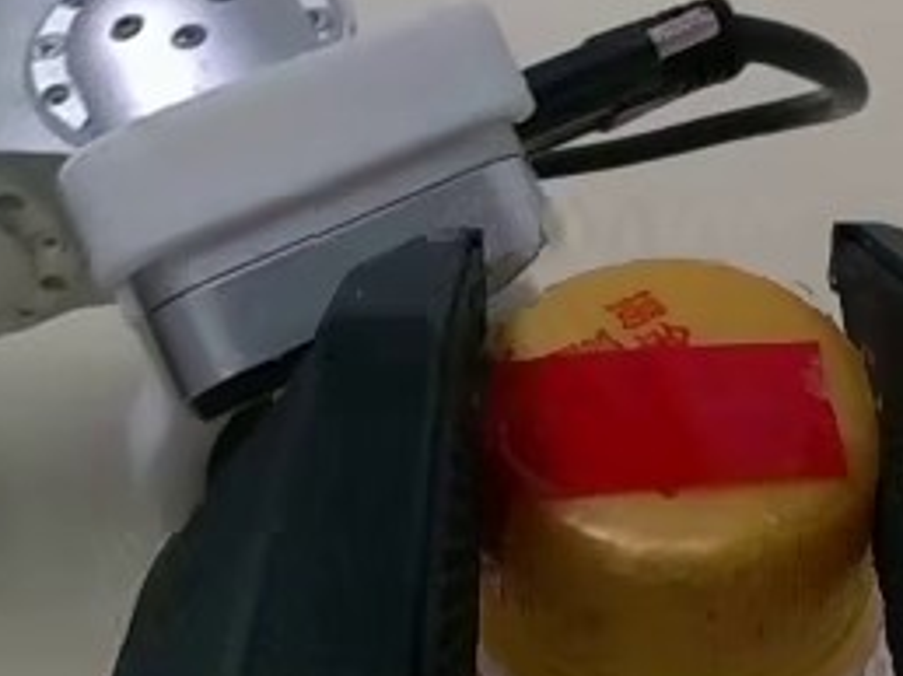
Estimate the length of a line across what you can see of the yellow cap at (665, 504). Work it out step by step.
Actual size ≈ 2.3 cm
Endpoints: (502, 504), (869, 504)
Size in the image = 869 - 502 = 367 px
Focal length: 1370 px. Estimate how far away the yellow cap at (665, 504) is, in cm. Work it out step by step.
Depth = focal length × actual size / size in the image = 1370 × 2.3 / 367 = 8.6 cm
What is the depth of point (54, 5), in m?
0.235
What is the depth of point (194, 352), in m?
0.132
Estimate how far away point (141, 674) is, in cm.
6.2
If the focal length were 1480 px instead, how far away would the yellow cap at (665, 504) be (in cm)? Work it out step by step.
Depth = focal length × actual size / size in the image = 1480 × 2.3 / 367 = 9.3 cm
